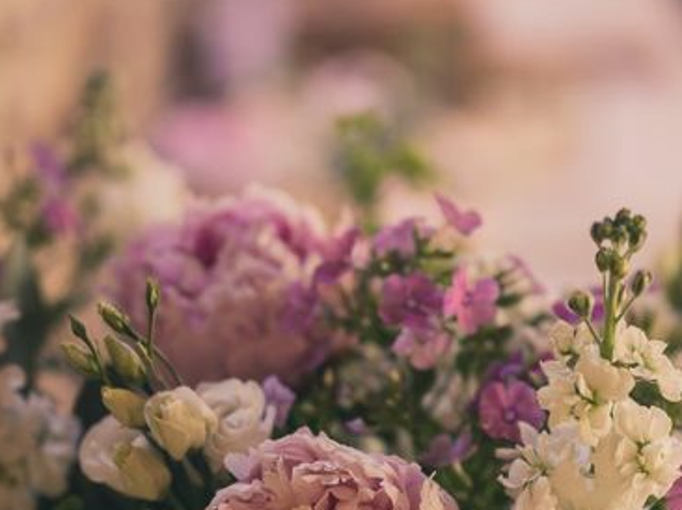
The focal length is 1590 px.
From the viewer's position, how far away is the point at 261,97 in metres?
2.65

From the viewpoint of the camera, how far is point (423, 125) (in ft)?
7.65

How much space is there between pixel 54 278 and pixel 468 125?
48.5 inches

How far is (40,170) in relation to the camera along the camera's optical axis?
96cm

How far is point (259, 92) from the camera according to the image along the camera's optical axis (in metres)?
2.69

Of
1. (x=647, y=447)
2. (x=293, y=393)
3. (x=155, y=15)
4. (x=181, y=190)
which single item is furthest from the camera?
(x=155, y=15)

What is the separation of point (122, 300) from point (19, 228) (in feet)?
0.35

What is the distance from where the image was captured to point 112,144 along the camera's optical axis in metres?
1.02

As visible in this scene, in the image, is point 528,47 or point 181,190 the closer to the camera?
point 181,190

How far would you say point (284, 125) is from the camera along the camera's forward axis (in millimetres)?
2408

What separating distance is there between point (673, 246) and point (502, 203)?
123cm

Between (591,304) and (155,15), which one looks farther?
(155,15)

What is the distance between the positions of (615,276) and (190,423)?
0.19 metres

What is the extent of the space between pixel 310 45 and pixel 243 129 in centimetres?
84

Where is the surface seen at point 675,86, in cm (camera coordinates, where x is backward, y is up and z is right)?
(-290, 31, 61)

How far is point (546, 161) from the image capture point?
2372 millimetres

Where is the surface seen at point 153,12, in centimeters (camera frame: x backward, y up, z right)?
(-262, 40, -31)

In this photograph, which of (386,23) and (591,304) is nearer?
(591,304)

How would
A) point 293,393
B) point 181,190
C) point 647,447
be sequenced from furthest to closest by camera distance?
point 181,190 > point 293,393 > point 647,447

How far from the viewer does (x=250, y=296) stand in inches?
31.7

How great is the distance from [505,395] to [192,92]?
82.7 inches

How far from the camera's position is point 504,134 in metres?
2.47

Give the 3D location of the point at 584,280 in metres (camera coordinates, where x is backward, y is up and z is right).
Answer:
(-1.87, -0.03, 0.29)
